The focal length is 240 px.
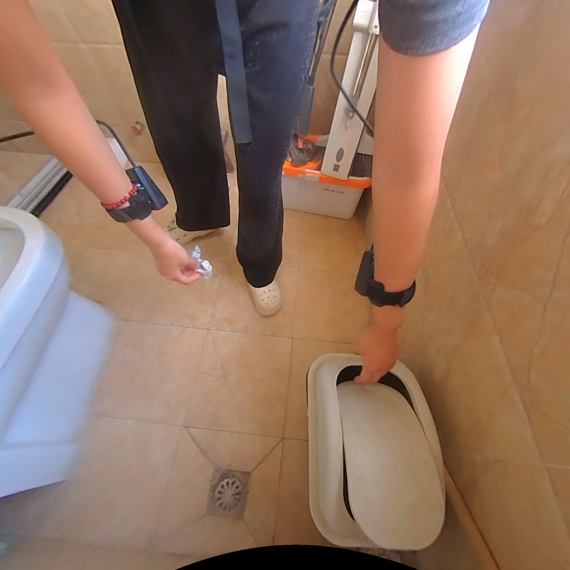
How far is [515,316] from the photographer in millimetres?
329

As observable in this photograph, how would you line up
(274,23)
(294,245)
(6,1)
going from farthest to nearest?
(294,245) > (274,23) > (6,1)

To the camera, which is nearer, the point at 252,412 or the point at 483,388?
the point at 483,388

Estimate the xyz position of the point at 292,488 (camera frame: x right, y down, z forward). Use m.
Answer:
(0.020, 0.540, 0.649)

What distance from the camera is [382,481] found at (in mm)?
347

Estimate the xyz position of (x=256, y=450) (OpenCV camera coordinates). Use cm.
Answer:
(-8.1, 47.2, 69.6)

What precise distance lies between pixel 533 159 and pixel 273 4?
415mm

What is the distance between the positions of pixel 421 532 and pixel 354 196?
102.3 centimetres

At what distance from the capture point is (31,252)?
55.8 cm

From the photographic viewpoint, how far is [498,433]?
1.117ft

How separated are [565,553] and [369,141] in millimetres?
973

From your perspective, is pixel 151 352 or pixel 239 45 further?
pixel 151 352

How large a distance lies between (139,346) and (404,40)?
97.5 cm

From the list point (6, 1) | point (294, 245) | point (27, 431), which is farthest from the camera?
point (294, 245)

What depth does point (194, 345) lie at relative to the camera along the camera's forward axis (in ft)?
2.789

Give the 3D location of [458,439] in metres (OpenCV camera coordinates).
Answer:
(0.293, 0.261, 0.413)

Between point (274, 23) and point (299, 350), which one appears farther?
point (299, 350)

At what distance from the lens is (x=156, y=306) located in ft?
3.062

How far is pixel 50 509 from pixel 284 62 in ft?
3.564

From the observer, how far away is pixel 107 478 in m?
0.647

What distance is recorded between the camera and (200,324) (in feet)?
2.899

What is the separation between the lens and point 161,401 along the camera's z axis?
0.762m

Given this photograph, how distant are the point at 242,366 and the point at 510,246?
0.726 m
